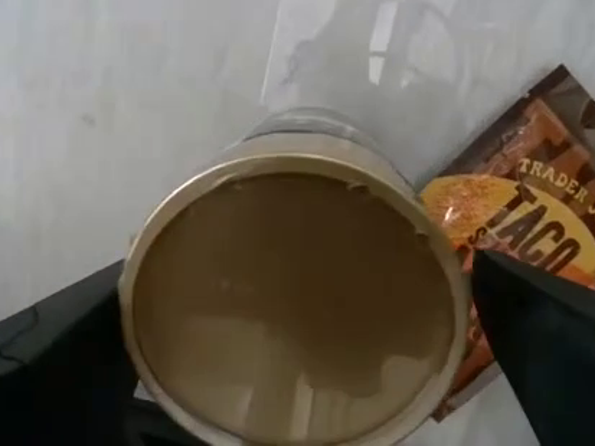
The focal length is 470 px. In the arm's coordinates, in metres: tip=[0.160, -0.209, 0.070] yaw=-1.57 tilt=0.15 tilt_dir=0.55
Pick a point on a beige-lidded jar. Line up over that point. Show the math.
Beige-lidded jar: pixel (291, 288)
Where the gripper would land: (322, 272)
Offset right in the image ≈ -0.005 m
Offset up in the image ≈ 0.008 m (measured parallel to the ground, though from here the point appears below the landing spot)
Image right, in the arm's axes = (cos(yaw), sin(yaw)) = (cos(-1.57), sin(-1.57)) = (0.001, -1.000)
Image up, in the arm's axes = (-sin(yaw), cos(yaw)) = (1.000, 0.001)
Move = offset right × image right + offset up × image up = -0.005 × (0.001, -1.000) + 0.008 × (1.000, 0.001) = (0.008, 0.005) m
Goal = tip + move = (0.160, -0.209) + (0.008, 0.005) = (0.168, -0.204) m
Distance to move = √(0.008² + 0.005²) = 0.009 m
Lined up before the move (within 0.02 m)? 0.009 < 0.02, so yes
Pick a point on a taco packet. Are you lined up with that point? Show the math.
Taco packet: pixel (536, 236)
Where the gripper would land: (322, 272)
Offset right in the image ≈ 0.080 m
Offset up in the image ≈ -0.011 m (measured parallel to the ground, though from here the point appears above the landing spot)
Image right, in the arm's axes = (cos(yaw), sin(yaw)) = (cos(-1.57), sin(-1.57)) = (0.001, -1.000)
Image up, in the arm's axes = (-sin(yaw), cos(yaw)) = (1.000, 0.001)
Move = offset right × image right + offset up × image up = 0.080 × (0.001, -1.000) + (-0.011) × (1.000, 0.001) = (-0.011, -0.080) m
Goal = tip + move = (0.160, -0.209) + (-0.011, -0.080) = (0.149, -0.289) m
Distance to move = √((-0.011)² + (-0.080)²) = 0.081 m
Lined up (within 0.02 m)? 0.081 ≥ 0.02, so no
